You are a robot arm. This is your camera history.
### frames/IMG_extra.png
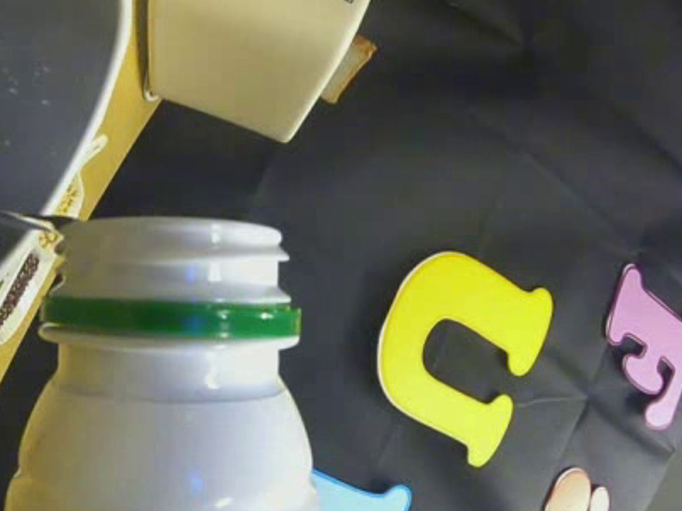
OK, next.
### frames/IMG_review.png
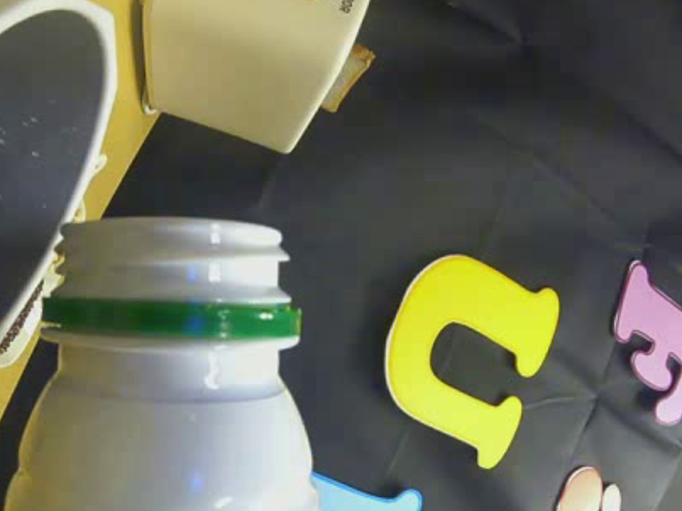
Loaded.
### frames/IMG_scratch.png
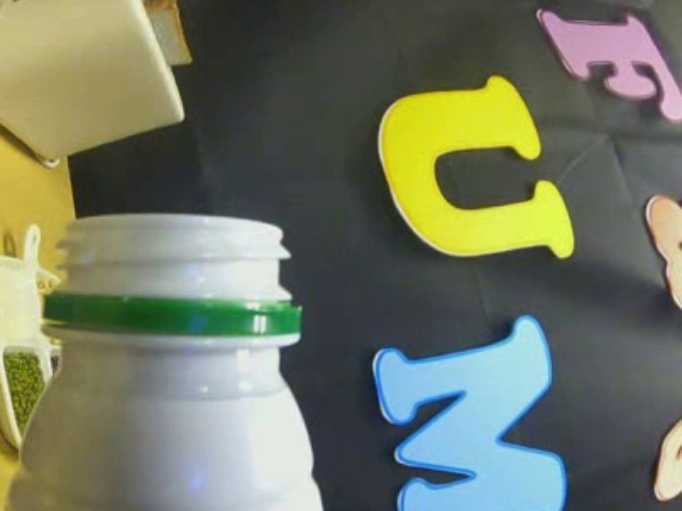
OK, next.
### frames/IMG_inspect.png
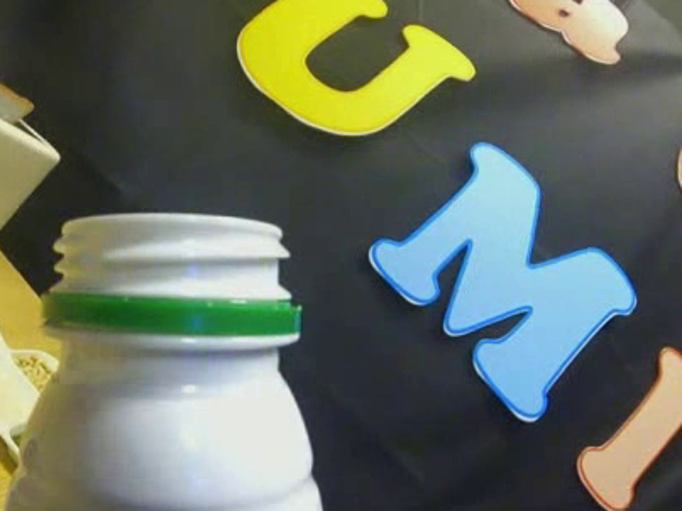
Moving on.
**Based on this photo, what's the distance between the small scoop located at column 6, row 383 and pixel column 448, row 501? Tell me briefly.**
Around 62.8 centimetres.

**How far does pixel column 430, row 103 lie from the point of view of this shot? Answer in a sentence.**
The camera is 82.6 centimetres from pixel column 430, row 103.

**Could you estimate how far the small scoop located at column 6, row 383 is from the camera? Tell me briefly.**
Approximately 34.5 centimetres.

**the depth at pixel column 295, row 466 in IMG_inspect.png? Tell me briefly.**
Roughly 7.9 centimetres.

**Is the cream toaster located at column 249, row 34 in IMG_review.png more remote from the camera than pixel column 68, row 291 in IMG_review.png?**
yes

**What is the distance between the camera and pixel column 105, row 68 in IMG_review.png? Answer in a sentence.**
It's 9.2 centimetres away.

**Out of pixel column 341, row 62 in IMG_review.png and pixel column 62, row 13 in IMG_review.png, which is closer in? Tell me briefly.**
Pixel column 62, row 13 in IMG_review.png, it seems.

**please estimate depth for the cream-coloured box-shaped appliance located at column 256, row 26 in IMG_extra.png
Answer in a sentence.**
I'd estimate 41.2 centimetres.

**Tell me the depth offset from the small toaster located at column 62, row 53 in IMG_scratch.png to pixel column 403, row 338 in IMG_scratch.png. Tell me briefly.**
40.4 centimetres behind.

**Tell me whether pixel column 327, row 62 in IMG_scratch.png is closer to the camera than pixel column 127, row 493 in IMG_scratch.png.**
no

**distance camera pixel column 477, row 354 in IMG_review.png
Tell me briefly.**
Somewhere near 87.8 centimetres.

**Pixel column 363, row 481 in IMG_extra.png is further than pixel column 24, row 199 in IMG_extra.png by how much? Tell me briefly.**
About 66.6 centimetres.

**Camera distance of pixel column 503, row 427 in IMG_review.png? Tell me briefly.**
Around 87.5 centimetres.

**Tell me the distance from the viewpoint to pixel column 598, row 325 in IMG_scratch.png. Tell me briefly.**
Close to 85.2 centimetres.

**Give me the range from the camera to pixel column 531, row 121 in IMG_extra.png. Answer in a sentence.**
It's 103.0 centimetres away.

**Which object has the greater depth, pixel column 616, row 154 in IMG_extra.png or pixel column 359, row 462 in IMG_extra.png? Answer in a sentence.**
I'd go with pixel column 616, row 154 in IMG_extra.png.

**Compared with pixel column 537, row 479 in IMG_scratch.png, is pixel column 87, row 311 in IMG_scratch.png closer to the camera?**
yes

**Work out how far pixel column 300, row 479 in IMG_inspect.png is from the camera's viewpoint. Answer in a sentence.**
It's roughly 7.9 centimetres from the lens.

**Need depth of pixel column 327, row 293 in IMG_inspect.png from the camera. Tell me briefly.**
About 75.8 centimetres.

